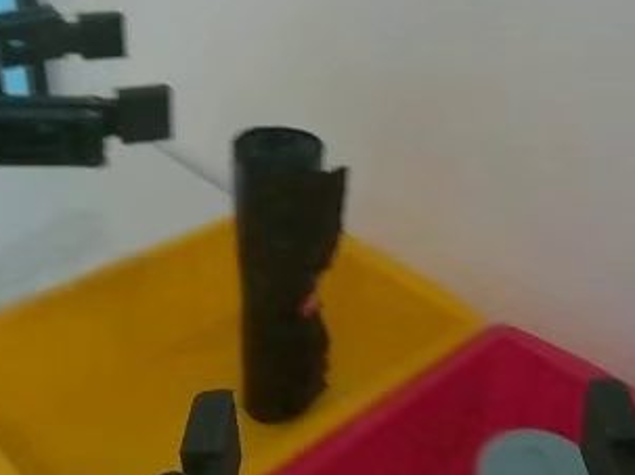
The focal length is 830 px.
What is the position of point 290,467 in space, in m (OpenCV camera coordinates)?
(-0.011, 0.097, 0.349)

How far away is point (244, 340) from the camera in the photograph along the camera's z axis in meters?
0.435

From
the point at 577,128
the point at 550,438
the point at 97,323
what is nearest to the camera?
the point at 550,438

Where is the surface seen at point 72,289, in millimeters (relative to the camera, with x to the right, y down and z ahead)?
(-135, 29, 466)

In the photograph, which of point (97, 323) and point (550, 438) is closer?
point (550, 438)

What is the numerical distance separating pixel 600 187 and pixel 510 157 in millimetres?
56

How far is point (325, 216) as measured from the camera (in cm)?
38.5

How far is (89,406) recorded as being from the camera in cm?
46.7

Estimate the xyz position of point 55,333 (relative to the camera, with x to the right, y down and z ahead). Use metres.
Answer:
(-0.144, 0.053, 0.466)

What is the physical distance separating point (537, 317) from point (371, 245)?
13.1 centimetres

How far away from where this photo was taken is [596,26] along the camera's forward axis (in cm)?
38.6

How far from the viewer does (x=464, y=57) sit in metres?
0.453

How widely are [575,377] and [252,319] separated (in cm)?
16.3

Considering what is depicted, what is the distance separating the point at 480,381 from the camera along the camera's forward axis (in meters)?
0.427

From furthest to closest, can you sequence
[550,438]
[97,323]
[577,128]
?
[97,323] > [577,128] > [550,438]

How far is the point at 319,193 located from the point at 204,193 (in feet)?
1.013

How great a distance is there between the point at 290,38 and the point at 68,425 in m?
0.281

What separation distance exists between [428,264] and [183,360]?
0.163m

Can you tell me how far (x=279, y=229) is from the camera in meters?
0.383

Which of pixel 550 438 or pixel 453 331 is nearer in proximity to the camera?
pixel 550 438

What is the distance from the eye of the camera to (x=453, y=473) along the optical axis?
1.392 ft

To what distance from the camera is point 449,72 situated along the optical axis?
1.522ft

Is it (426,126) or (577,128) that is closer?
(577,128)
